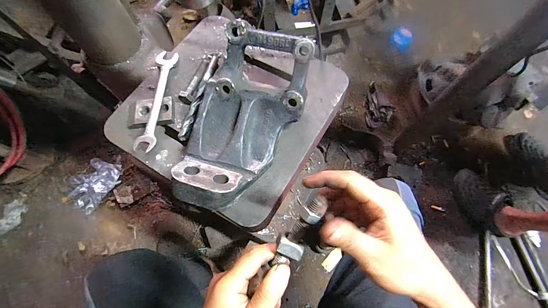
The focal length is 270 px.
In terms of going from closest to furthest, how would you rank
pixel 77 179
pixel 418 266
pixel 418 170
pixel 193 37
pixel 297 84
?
pixel 418 266 → pixel 297 84 → pixel 193 37 → pixel 418 170 → pixel 77 179

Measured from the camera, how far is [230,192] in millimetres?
324

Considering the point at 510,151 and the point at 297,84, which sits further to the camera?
the point at 510,151

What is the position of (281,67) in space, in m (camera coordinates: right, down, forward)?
(0.014, -0.150, 0.460)

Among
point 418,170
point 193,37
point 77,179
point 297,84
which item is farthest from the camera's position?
point 77,179

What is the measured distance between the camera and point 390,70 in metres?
1.25

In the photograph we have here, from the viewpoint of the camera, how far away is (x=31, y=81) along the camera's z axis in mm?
1171

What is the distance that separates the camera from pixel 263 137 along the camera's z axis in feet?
1.24

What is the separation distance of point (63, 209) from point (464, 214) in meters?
1.58

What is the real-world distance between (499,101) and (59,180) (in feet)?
5.67

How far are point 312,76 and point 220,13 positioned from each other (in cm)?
85.5

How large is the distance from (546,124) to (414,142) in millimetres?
690

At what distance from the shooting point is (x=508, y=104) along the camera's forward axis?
96.9 cm

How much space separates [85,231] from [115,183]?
0.21 m

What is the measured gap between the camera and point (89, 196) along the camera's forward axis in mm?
1069

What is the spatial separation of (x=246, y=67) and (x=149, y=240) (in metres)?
0.84

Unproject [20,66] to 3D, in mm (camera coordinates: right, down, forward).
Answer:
(-1081, -373, 1135)

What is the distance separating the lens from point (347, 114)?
47.10 inches

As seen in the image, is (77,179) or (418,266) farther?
(77,179)

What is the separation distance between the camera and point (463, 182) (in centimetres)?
102.1

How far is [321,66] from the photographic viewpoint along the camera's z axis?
0.45 meters

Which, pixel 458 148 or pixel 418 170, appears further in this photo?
pixel 458 148

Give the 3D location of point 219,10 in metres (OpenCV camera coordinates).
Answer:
(-0.227, -0.596, 1.100)
